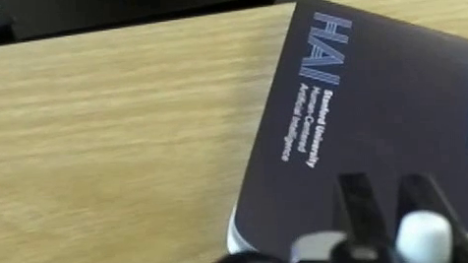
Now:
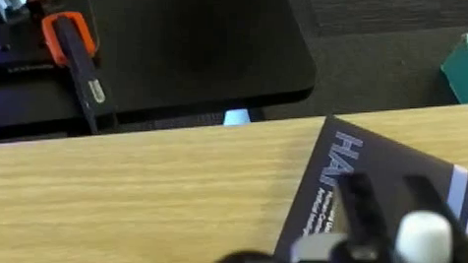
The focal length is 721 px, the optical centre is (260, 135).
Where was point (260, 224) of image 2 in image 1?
[222, 141]
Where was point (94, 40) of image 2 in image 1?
out of view
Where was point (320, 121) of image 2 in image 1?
[290, 8]
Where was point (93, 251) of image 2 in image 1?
out of view
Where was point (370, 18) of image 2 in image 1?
out of view
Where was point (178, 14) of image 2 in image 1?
out of view
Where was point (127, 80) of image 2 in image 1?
out of view
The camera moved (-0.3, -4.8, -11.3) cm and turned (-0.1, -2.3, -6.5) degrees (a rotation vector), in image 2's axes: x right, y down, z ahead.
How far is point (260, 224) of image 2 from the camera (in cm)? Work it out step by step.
Same point in image 1: (222, 141)
Lens distortion: small
Without the rotation = (222, 141) rotated by (0.1, 2.3, 6.5) degrees = (251, 137)
Shift in y = 137 - 224 = -87 px
Pixels from centre = 137 - 135 = 2 px
Depth = (focal length * move down - pixels from centre * move ahead) / shift = (721 * (-4.8) - 2 * (-11.3)) / (-87) = (-3460.8 - (-22.6)) / (-87) = -3438.2 / (-87) = 39.5 cm
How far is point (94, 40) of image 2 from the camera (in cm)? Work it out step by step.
Same point in image 1: out of view, so can't triangulate
Depth ~ 50.4 cm
